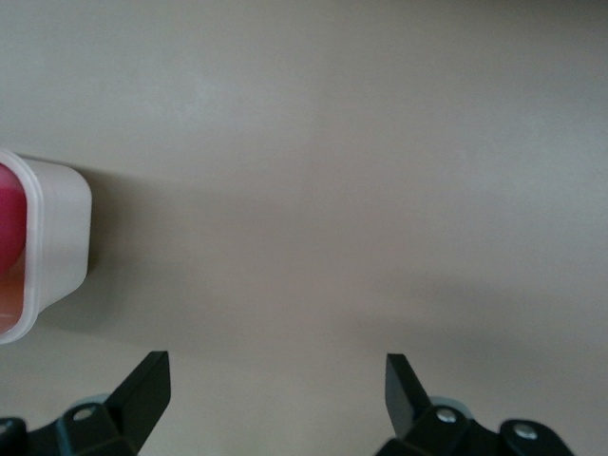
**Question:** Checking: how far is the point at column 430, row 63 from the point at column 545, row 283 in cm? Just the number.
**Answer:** 35.3

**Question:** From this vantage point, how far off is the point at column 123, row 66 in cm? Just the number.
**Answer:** 51.5

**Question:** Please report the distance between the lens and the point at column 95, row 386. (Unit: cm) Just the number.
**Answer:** 59.5

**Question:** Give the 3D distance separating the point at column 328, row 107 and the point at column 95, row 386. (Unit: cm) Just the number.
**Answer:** 57.3

